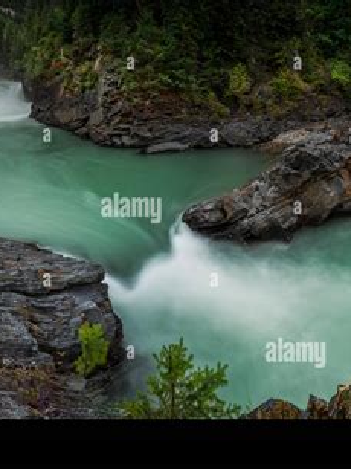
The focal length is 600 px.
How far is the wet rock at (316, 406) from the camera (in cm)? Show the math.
Edge pixels: (313, 394), (313, 418)
Actual span ≈ 27.8 cm
Apparent span = 418 - 394 = 24 px
Distance = focal length × actual span / apparent span = 600 × 27.8 / 24 = 695.0 cm
